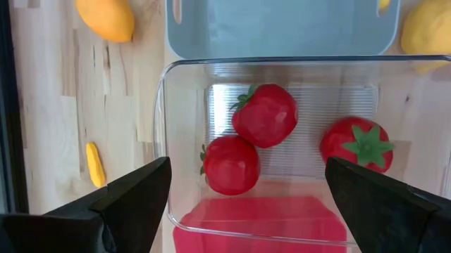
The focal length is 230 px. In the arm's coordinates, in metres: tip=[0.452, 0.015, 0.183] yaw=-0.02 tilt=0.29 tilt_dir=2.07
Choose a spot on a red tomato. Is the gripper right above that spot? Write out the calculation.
Red tomato: at (265, 115)
Where the gripper would land: (256, 136)
Gap right in the picture ≈ 0.009 m
Gap up in the picture ≈ 0.021 m
Picture right, in the arm's axes = (cos(yaw), sin(yaw)) = (cos(-0.02), sin(-0.02)) = (1.000, -0.020)
Picture up, in the arm's axes = (-sin(yaw), cos(yaw)) = (0.020, 1.000)
Move = gap right × picture right + gap up × picture up = 0.009 × (1.000, -0.020) + 0.021 × (0.020, 1.000) = (0.009, 0.021) m
New position = tip + move = (0.452, 0.015) + (0.009, 0.021) = (0.461, 0.036) m
Length of the move = √(0.009² + 0.021²) = 0.023 m
Lined up (within 0.02 m)? 0.023 ≥ 0.02, so no
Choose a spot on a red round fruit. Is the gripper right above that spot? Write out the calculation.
Red round fruit: at (230, 161)
Where the gripper would land: (256, 136)
Gap right in the picture ≈ -0.026 m
Gap up in the picture ≈ -0.026 m
Picture right, in the arm's axes = (cos(yaw), sin(yaw)) = (cos(-0.02), sin(-0.02)) = (1.000, -0.020)
Picture up, in the arm's axes = (-sin(yaw), cos(yaw)) = (0.020, 1.000)
Move = gap right × picture right + gap up × picture up = -0.026 × (1.000, -0.020) + (-0.026) × (0.020, 1.000) = (-0.027, -0.025) m
New position = tip + move = (0.452, 0.015) + (-0.027, -0.025) = (0.425, -0.010) m
Length of the move = √((-0.027)² + (-0.025)²) = 0.037 m
Lined up (within 0.02 m)? 0.037 ≥ 0.02, so no
